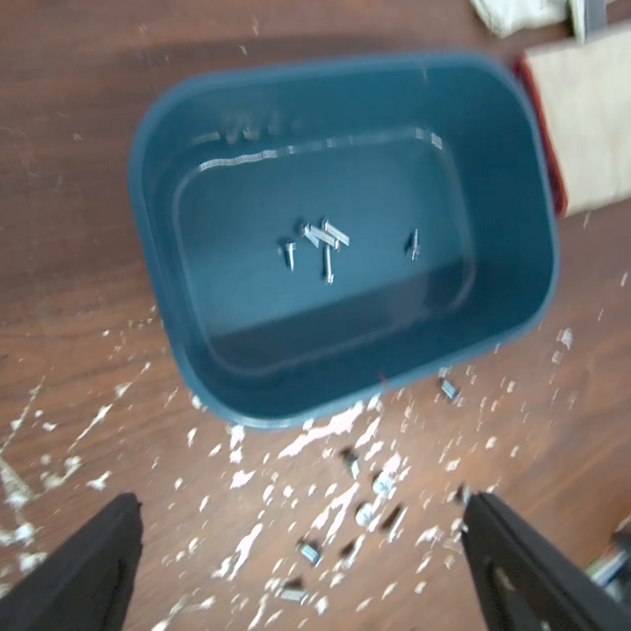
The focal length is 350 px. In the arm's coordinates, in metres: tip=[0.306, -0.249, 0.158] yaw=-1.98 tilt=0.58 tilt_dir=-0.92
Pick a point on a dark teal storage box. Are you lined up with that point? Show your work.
Dark teal storage box: pixel (390, 145)
Where the gripper would land: (248, 429)
Offset right in the picture ≈ 0.116 m
Offset up in the picture ≈ 0.171 m
Picture right, in the arm's axes = (cos(yaw), sin(yaw)) = (cos(-1.98), sin(-1.98)) = (-0.398, -0.917)
Picture up, in the arm's axes = (-sin(yaw), cos(yaw)) = (0.917, -0.398)
Move = offset right × picture right + offset up × picture up = 0.116 × (-0.398, -0.917) + 0.171 × (0.917, -0.398) = (0.111, -0.174) m
Goal = tip + move = (0.306, -0.249) + (0.111, -0.174) = (0.417, -0.423) m
Distance to move = √(0.111² + (-0.174)²) = 0.206 m
Lined up (within 0.02 m)? 0.206 ≥ 0.02, so no
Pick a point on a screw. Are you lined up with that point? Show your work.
Screw: pixel (327, 253)
Where the gripper would land: (248, 429)
Offset right in the picture ≈ 0.066 m
Offset up in the picture ≈ 0.093 m
Picture right, in the arm's axes = (cos(yaw), sin(yaw)) = (cos(-1.98), sin(-1.98)) = (-0.398, -0.917)
Picture up, in the arm's axes = (-sin(yaw), cos(yaw)) = (0.917, -0.398)
Move = offset right × picture right + offset up × picture up = 0.066 × (-0.398, -0.917) + 0.093 × (0.917, -0.398) = (0.059, -0.098) m
Goal = tip + move = (0.306, -0.249) + (0.059, -0.098) = (0.365, -0.347) m
Distance to move = √(0.059² + (-0.098)²) = 0.114 m
Lined up (within 0.02 m)? 0.114 ≥ 0.02, so no
